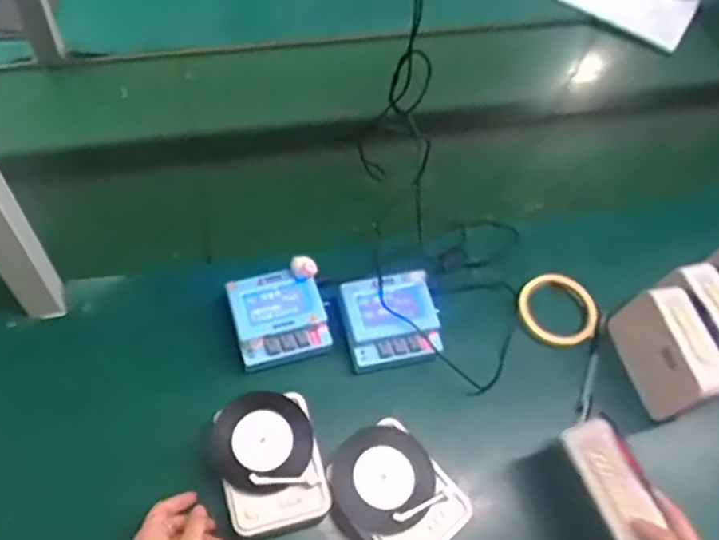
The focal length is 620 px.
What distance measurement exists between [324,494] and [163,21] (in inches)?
30.69

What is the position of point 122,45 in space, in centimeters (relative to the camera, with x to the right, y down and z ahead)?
(-39.8, -37.6, 101.3)

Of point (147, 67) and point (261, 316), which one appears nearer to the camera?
point (261, 316)

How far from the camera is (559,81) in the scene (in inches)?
49.76

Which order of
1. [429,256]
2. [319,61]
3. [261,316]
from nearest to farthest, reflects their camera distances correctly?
[261,316]
[429,256]
[319,61]

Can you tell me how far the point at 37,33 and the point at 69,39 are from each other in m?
0.144

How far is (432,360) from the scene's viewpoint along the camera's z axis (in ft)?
2.289

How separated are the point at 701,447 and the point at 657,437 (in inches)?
1.80

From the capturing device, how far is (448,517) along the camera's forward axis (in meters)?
0.607

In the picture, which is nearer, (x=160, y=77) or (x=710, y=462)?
(x=710, y=462)

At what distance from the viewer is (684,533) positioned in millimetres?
592

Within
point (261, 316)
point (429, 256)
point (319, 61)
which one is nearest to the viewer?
point (261, 316)

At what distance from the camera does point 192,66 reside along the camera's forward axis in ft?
3.055

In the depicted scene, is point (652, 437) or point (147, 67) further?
point (147, 67)

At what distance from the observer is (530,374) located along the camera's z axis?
74.3 centimetres

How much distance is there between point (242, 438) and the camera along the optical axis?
61.3 centimetres

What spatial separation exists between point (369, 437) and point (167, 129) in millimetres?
603

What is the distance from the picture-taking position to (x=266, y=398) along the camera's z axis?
0.629m

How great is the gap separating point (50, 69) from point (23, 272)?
453 mm

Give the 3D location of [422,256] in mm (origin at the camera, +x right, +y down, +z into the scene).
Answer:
(77, -17, 773)

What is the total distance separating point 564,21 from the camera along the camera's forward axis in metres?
1.079

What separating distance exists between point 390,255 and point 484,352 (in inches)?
6.44

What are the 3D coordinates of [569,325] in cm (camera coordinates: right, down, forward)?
(26.4, 7.0, 80.5)
